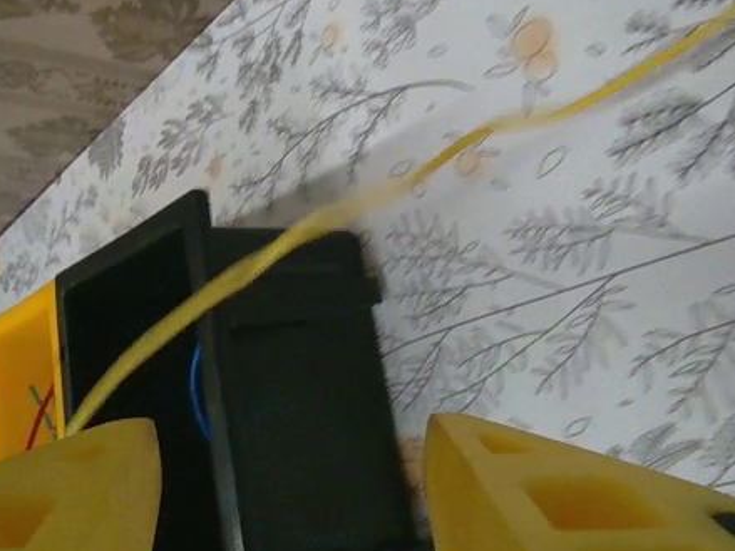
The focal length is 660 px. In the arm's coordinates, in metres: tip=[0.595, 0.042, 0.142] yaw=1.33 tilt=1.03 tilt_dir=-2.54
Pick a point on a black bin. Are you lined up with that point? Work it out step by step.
Black bin: pixel (285, 508)
Where the gripper would land if lowered straight down: (656, 379)
Offset right in the image: about -0.081 m
Offset up in the image: about -0.036 m
Image right, in the arm's axes = (cos(yaw), sin(yaw)) = (cos(1.33), sin(1.33)) = (0.238, 0.971)
Image up, in the arm's axes = (-sin(yaw), cos(yaw)) = (-0.971, 0.238)
Move = offset right * image right + offset up * image up = -0.081 * (0.238, 0.971) + (-0.036) * (-0.971, 0.238) = (0.016, -0.087) m
Target = tip + move = (0.595, 0.042) + (0.016, -0.087) = (0.611, -0.045) m
Distance to move = sqrt(0.016^2 + (-0.087)^2) = 0.088 m
Lined up (within 0.02 m)? 0.088 >= 0.02, so no
